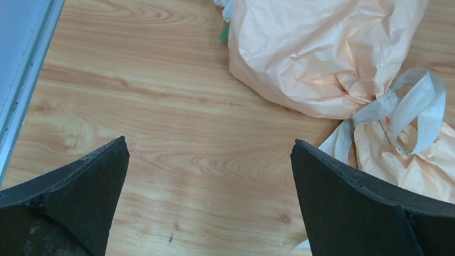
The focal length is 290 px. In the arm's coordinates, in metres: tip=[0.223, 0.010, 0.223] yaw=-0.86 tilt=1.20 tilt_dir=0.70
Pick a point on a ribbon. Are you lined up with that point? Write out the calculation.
Ribbon: pixel (421, 105)
Going straight down, the gripper lands at: (202, 177)
Error right in the image ≈ 0.232 m
Error up in the image ≈ 0.072 m
Image right, in the arm's axes = (cos(yaw), sin(yaw)) = (cos(-0.86), sin(-0.86)) = (0.652, -0.758)
Image up, in the arm's axes = (-sin(yaw), cos(yaw)) = (0.758, 0.652)
Move = error right · image right + error up · image up = 0.232 · (0.652, -0.758) + 0.072 · (0.758, 0.652) = (0.206, -0.129) m
Target = tip + move = (0.223, 0.010) + (0.206, -0.129) = (0.429, -0.119) m
Length of the move = √(0.206² + (-0.129)²) = 0.243 m
Lined up (within 0.02 m)? 0.243 ≥ 0.02, so no
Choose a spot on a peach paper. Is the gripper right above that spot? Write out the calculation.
Peach paper: pixel (330, 4)
Going straight down, the gripper lands at: (202, 177)
Error right in the image ≈ 0.140 m
Error up in the image ≈ 0.187 m
Image right, in the arm's axes = (cos(yaw), sin(yaw)) = (cos(-0.86), sin(-0.86)) = (0.652, -0.758)
Image up, in the arm's axes = (-sin(yaw), cos(yaw)) = (0.758, 0.652)
Move = error right · image right + error up · image up = 0.140 · (0.652, -0.758) + 0.187 · (0.758, 0.652) = (0.233, 0.016) m
Target = tip + move = (0.223, 0.010) + (0.233, 0.016) = (0.456, 0.026) m
Length of the move = √(0.233² + 0.016²) = 0.234 m
Lined up (within 0.02 m)? 0.234 ≥ 0.02, so no
